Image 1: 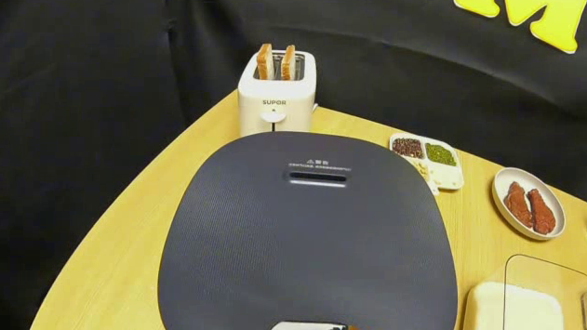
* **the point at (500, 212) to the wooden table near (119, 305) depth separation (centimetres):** 13.9
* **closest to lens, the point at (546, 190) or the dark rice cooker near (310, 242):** dark rice cooker near (310, 242)
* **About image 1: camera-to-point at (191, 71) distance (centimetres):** 80.0
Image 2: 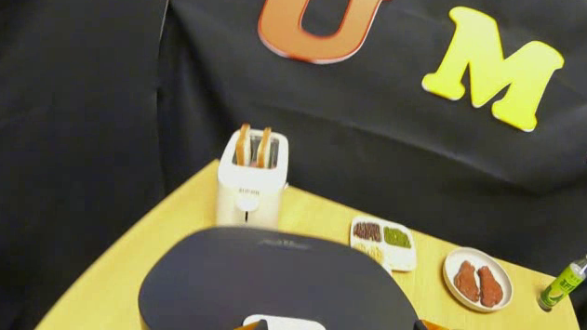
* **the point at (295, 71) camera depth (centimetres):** 70.3
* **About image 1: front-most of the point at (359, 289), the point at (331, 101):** point at (359, 289)
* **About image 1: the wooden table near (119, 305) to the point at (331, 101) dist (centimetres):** 66.0
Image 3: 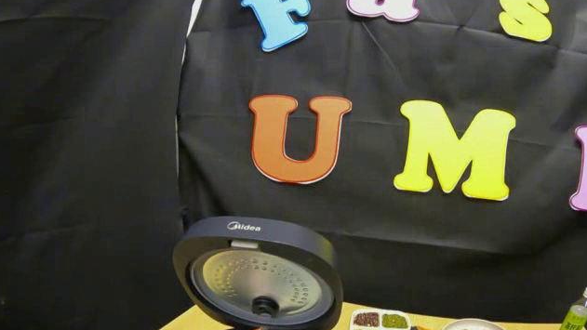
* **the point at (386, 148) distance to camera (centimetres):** 79.5
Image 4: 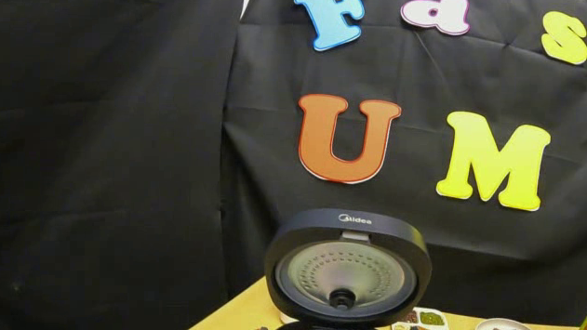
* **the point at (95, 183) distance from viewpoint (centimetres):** 67.3
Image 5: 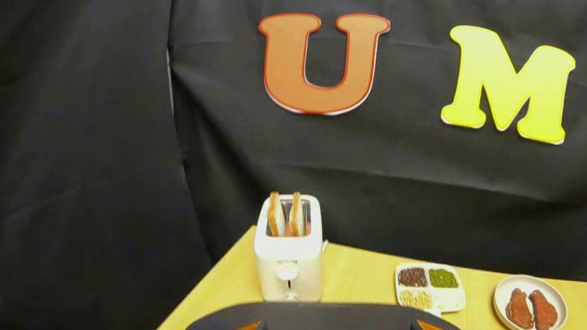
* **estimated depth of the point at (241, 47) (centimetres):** 71.9
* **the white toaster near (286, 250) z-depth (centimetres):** 45.5
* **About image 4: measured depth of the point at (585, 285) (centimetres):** 51.2
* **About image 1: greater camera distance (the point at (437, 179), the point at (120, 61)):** point at (120, 61)
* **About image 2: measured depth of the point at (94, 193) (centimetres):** 72.2
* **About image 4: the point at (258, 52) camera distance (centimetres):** 97.0
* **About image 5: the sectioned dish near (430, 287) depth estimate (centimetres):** 50.9
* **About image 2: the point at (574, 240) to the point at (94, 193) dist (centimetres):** 142.6
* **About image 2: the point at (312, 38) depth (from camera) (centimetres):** 66.1
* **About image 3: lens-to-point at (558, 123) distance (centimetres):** 58.8
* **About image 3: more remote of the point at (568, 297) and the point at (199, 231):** point at (568, 297)
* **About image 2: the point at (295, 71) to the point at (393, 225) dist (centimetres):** 48.2
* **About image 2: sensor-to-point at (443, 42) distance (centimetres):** 58.0
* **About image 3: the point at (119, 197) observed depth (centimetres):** 80.4
